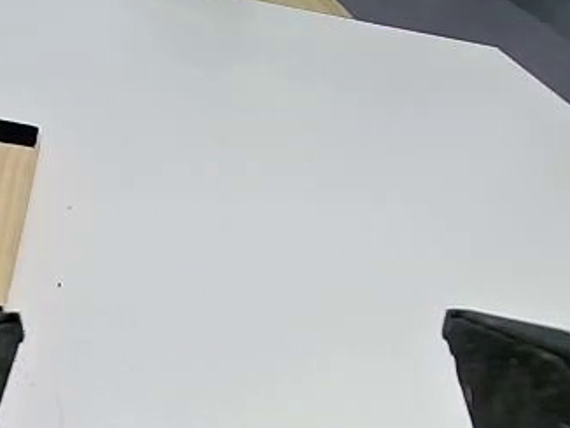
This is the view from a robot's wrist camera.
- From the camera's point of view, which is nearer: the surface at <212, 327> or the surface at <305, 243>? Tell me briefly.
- Should be the surface at <212, 327>.
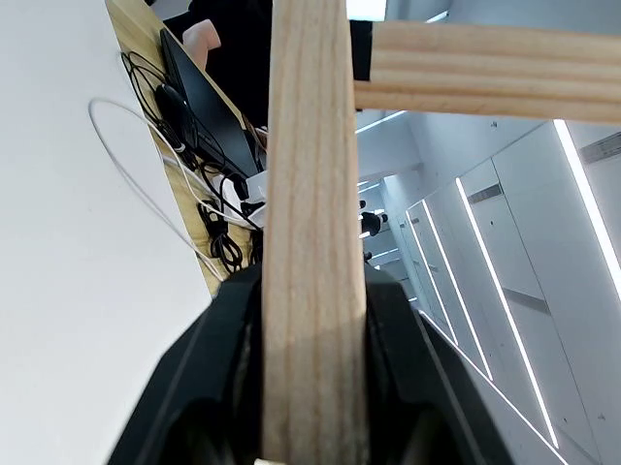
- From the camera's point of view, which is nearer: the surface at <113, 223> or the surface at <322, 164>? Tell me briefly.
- Should be the surface at <322, 164>.
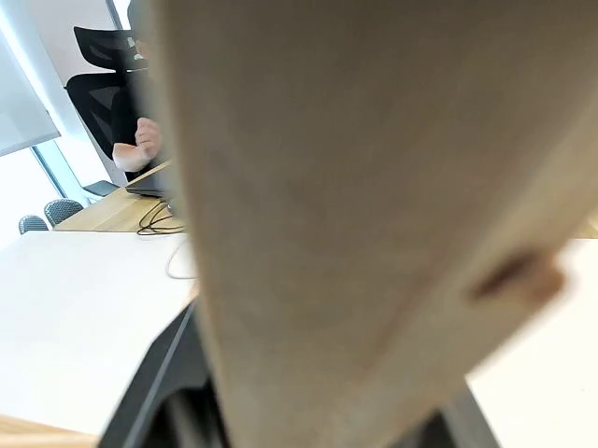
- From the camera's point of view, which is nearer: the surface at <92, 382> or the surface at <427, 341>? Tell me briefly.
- Should be the surface at <427, 341>.
